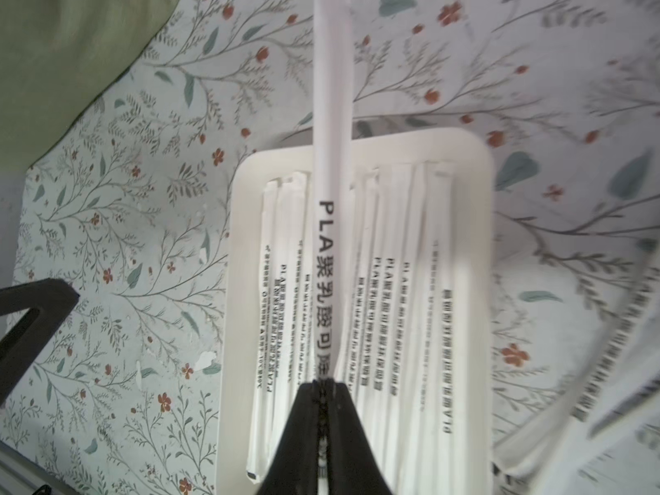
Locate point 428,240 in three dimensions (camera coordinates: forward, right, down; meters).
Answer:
(0.212, 0.074, -0.005)

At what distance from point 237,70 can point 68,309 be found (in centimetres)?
25.6

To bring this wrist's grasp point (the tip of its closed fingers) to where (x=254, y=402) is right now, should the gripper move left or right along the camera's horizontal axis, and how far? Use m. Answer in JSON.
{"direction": "left", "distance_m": 0.065}

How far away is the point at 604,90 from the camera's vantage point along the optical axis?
7.00 inches

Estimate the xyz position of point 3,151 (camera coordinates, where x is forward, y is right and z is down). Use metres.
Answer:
(0.358, -0.443, -0.122)

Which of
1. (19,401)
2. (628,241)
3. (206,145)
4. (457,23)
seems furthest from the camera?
(19,401)

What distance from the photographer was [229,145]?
28.7 centimetres

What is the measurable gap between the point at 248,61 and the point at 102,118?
0.243 meters

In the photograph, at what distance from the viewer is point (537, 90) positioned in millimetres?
190

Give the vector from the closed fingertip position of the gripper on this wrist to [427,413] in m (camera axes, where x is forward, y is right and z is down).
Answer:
(0.108, 0.073, 0.062)

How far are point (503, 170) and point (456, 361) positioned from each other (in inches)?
5.02

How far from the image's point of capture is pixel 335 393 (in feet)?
0.287

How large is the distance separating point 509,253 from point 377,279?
0.091 metres

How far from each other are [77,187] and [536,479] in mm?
569

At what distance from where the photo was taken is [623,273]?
17.0 centimetres

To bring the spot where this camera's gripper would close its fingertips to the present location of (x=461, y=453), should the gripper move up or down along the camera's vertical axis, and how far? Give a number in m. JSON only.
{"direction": "down", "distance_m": 0.081}

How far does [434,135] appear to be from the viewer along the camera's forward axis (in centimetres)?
20.6

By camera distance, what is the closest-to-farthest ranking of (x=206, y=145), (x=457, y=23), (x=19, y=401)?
(x=457, y=23)
(x=206, y=145)
(x=19, y=401)

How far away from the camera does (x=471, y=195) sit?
20.0 centimetres

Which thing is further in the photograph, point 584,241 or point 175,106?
point 175,106

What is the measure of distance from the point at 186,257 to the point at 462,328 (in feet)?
0.902

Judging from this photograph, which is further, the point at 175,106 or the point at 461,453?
the point at 175,106

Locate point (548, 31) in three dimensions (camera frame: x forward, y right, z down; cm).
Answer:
(19.0, 14.7, -13.6)

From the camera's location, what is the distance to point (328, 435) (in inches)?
2.94

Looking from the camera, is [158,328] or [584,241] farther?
[158,328]

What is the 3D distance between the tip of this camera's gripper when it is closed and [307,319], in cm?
14.4

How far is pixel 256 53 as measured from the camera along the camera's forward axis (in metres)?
0.280
